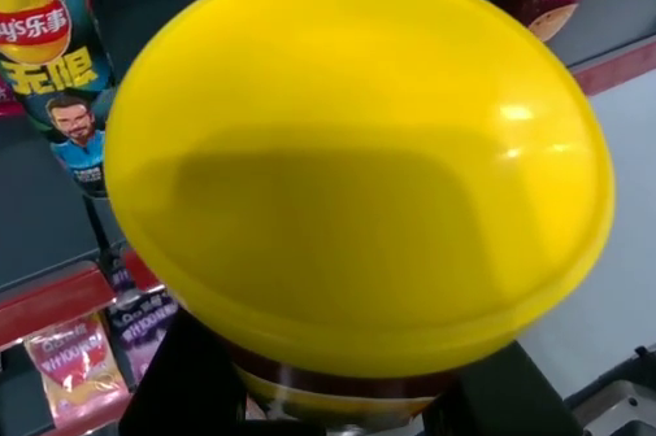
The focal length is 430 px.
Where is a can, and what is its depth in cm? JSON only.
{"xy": [37, 33], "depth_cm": 22.4}
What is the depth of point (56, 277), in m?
0.314
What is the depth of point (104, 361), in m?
0.668
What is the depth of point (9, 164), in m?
0.365
